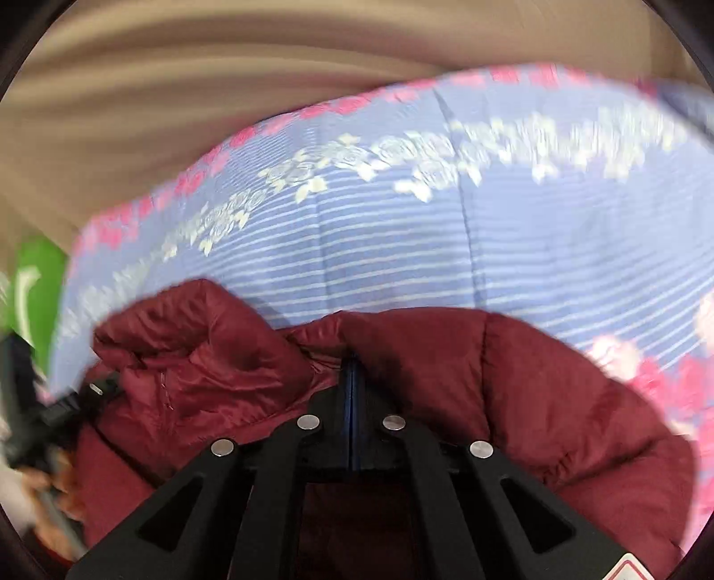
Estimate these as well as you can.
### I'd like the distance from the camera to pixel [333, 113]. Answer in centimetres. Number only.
18.9

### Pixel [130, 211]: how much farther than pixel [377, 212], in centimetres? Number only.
14.6

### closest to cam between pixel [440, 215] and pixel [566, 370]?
pixel [566, 370]

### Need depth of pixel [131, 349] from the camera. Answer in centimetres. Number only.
13.1

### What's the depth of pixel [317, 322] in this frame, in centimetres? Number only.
12.1

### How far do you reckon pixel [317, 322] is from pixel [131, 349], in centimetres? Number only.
12.9

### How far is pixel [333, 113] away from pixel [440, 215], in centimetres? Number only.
14.4

